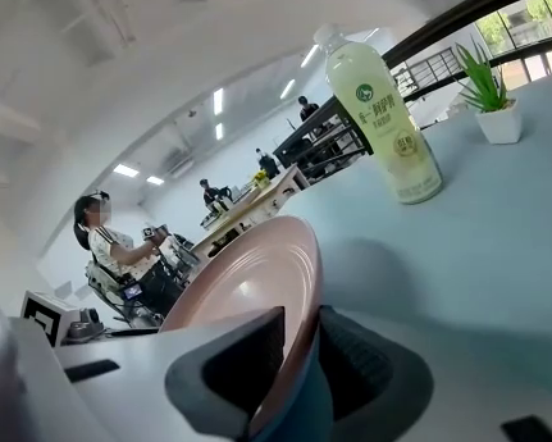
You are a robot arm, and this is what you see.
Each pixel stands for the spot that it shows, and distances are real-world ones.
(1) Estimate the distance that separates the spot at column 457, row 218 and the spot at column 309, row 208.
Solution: 12.9 inches
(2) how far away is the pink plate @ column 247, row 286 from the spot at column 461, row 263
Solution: 7.7 inches
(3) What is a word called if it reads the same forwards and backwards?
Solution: It is called a palindrome.
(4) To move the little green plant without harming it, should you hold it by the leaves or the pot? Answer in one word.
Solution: Pot
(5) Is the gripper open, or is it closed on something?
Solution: Closed on something
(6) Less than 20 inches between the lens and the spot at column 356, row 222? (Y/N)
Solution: Y
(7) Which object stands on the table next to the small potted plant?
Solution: A bottle with a pale drink
